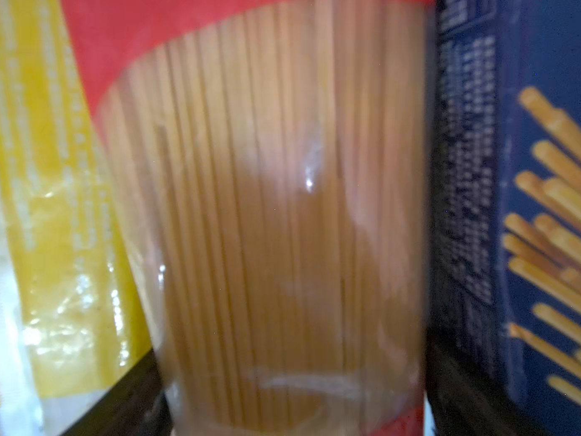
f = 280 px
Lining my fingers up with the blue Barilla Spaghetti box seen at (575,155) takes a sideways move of 2 inches to the right.
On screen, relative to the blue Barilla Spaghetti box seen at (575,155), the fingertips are lower.
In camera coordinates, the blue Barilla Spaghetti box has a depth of 2 inches.
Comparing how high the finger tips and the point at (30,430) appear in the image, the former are higher.
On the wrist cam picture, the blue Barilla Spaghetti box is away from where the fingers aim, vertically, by 3 inches up.
